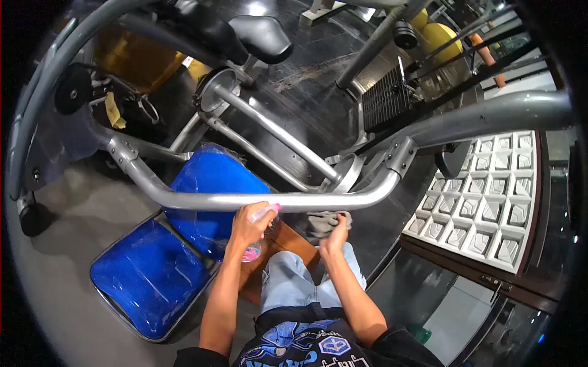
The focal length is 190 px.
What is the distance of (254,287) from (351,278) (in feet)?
2.06

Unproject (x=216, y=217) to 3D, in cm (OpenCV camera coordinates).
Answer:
(-27.9, 10.8, 63.4)

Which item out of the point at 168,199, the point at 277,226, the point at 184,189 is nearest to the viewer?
the point at 168,199

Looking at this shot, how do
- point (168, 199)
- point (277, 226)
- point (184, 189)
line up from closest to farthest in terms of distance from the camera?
point (168, 199), point (184, 189), point (277, 226)

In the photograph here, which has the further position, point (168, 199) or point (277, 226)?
point (277, 226)

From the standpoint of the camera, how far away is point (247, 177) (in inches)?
27.46

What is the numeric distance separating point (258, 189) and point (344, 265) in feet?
1.45

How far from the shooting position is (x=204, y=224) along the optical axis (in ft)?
2.14

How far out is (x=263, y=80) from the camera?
3.581 ft

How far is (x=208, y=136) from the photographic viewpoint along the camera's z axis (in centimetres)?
107.2

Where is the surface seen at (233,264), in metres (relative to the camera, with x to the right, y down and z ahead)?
(-0.119, 0.152, 0.337)

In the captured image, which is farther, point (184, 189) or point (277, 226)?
point (277, 226)

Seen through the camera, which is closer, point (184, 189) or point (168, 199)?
point (168, 199)

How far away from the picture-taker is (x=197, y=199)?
50.1 centimetres

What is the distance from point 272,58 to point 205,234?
0.92 metres

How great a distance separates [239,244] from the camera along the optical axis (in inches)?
14.08

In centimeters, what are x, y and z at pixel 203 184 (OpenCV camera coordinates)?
(-33.7, -1.5, 64.6)

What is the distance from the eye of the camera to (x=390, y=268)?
1398 millimetres

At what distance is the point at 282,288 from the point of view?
550 mm

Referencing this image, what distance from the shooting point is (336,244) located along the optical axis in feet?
1.40

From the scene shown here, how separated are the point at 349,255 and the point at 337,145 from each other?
73.7cm

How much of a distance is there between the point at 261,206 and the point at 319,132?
88.1 centimetres

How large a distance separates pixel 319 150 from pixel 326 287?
839 mm
